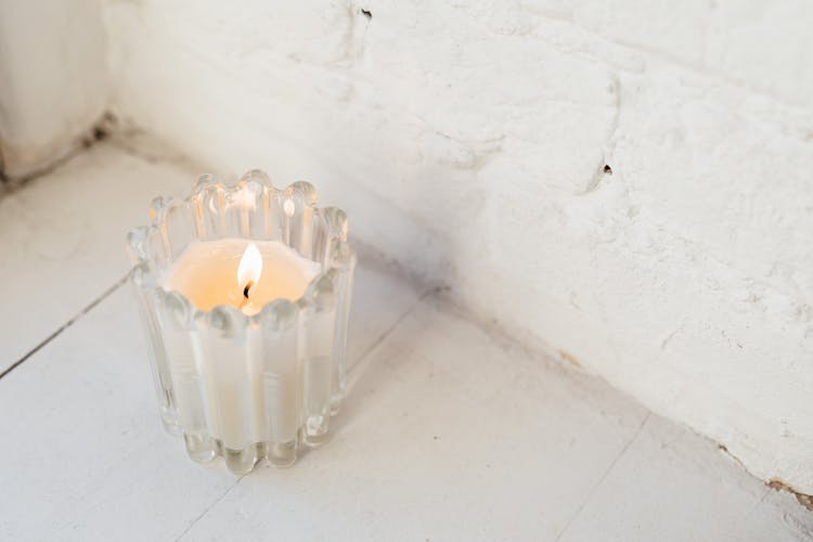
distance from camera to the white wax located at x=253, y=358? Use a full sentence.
Relative to the camera, the white wax located at x=253, y=358 sits at a depth of 44.8 centimetres.

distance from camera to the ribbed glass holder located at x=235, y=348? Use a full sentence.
Relative to the camera, the ribbed glass holder located at x=235, y=348 sits at a depth of 44.4 centimetres.

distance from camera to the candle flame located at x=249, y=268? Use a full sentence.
Relative to the camera, the candle flame located at x=249, y=268 sits at a depth of 46.9 centimetres.

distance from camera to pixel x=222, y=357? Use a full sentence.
Relative to the camera, pixel x=222, y=357 sits at a depth of 44.7 centimetres.

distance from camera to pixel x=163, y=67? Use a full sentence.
Relative to the camera, pixel x=163, y=67 sits at a depth of 57.8 centimetres.

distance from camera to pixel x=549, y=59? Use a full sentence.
Relative to the camera, pixel x=549, y=59 sits at a depth of 45.1 centimetres.

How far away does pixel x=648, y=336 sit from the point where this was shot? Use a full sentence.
The distance between the lens and pixel x=648, y=336 is 49.1 centimetres.

